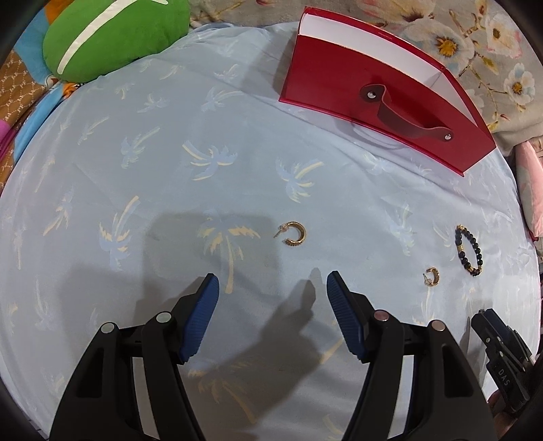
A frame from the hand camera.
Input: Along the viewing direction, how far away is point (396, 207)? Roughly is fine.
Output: The depth is 17 cm.
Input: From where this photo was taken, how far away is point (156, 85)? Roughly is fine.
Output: Roughly 21 cm from the viewpoint.
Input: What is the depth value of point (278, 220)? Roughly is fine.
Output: Maybe 15 cm.
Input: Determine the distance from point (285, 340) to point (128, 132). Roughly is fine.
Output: Looks like 24 cm.
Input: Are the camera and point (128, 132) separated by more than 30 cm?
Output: no
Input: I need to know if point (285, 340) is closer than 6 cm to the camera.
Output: no
